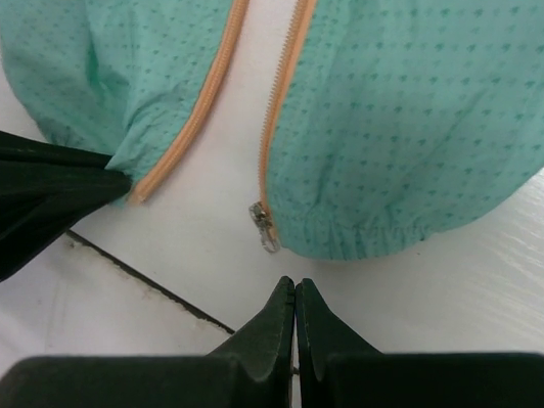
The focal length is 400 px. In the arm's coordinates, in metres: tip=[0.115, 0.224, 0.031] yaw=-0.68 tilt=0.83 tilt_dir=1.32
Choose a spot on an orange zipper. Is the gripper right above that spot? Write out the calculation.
Orange zipper: at (146, 186)
Where the gripper would land: (337, 263)
Error right in the picture: about -0.101 m
Error up in the picture: about 0.037 m
Picture right, in the arm's axes = (cos(yaw), sin(yaw)) = (cos(-0.68), sin(-0.68)) = (0.778, -0.629)
Picture up, in the arm's axes = (-sin(yaw), cos(yaw)) = (0.629, 0.778)
Move = error right * picture right + error up * picture up = -0.101 * (0.778, -0.629) + 0.037 * (0.629, 0.778) = (-0.055, 0.092) m
New position = tip + move = (0.115, 0.224) + (-0.055, 0.092) = (0.060, 0.316) m
Length of the move = sqrt((-0.055)^2 + 0.092^2) = 0.107 m
Lined up (within 0.02 m)? 0.107 >= 0.02, so no
